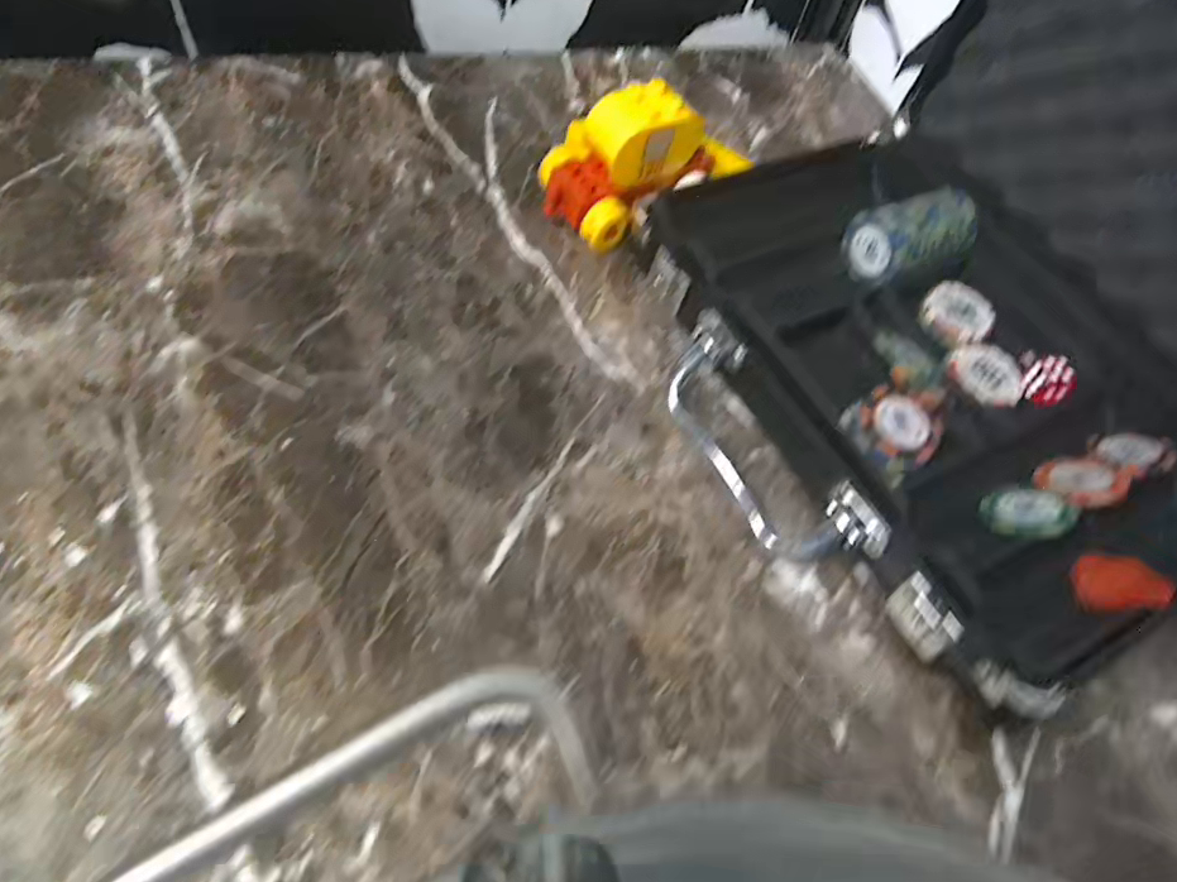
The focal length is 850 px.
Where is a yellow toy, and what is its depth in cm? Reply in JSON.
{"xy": [635, 151], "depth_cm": 46.5}
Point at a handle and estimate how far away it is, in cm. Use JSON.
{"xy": [711, 350], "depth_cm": 42.2}
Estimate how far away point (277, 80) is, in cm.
53.9
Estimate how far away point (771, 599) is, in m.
0.377
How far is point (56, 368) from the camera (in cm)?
39.0
